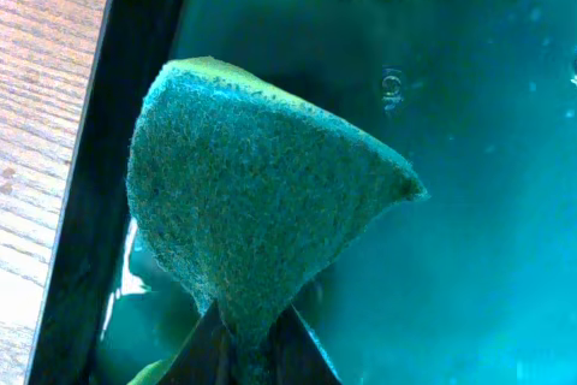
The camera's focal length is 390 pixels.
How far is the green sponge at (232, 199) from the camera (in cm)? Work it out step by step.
True span: about 5.2 cm
Edges: (135, 122), (320, 270)
Span in pixels = sqrt((320 - 135)^2 + (270 - 122)^2) = 237 px
Depth = focal length * true span / span in pixels = 390 * 5.2 / 237 = 8.6 cm
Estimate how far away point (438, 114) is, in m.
0.126
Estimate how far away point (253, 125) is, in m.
0.080
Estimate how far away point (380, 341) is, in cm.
14.3
